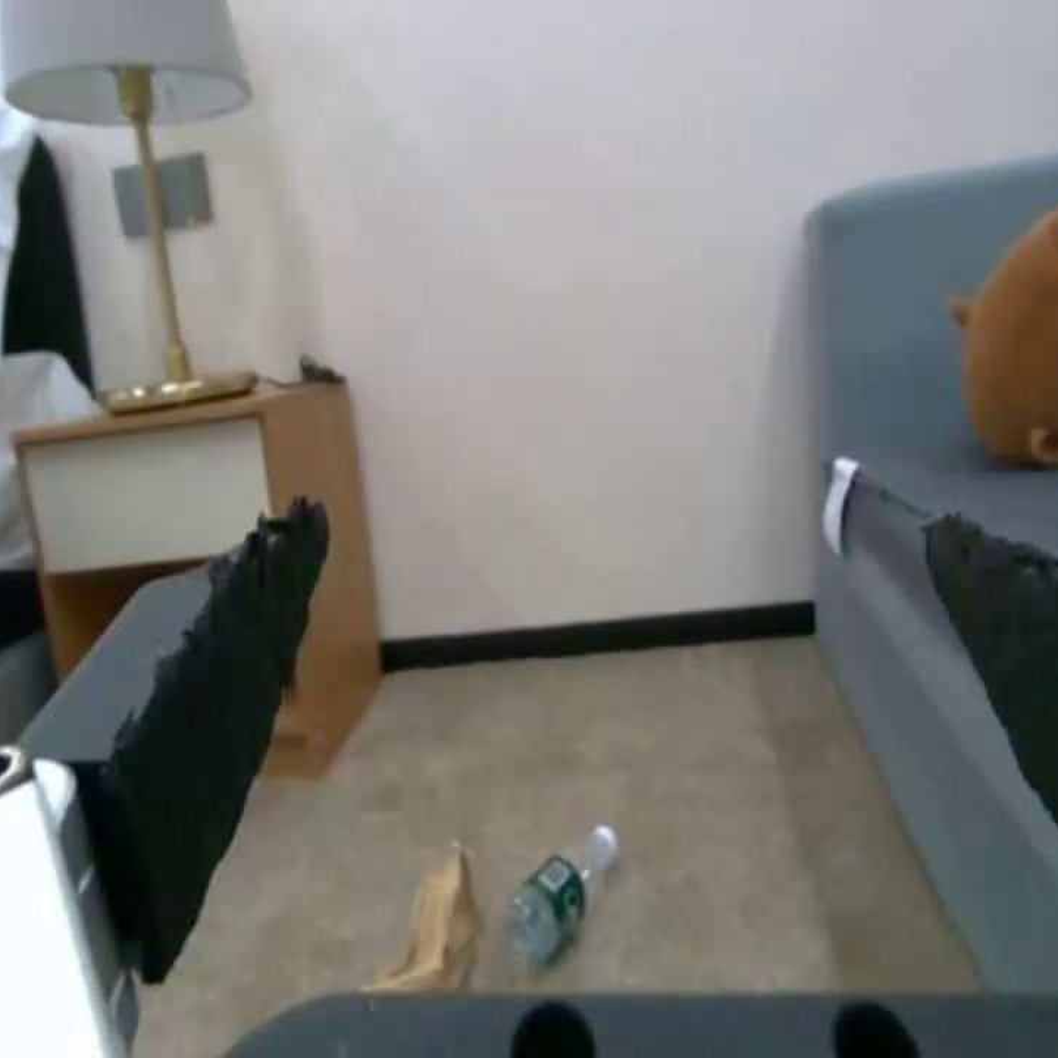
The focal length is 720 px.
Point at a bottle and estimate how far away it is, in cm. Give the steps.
Pixel: (559, 897)
Opposite edges: (528, 877), (587, 907)
Span in the image = √((587 - 528)² + (907 - 877)²) = 66 px
Real span ≈ 6.9 cm
Depth = focal length × real span / span in the image = 720 × 6.9 / 66 = 75.3 cm
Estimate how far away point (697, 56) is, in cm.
118.3
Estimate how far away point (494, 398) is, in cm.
132.2
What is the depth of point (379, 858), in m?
0.927
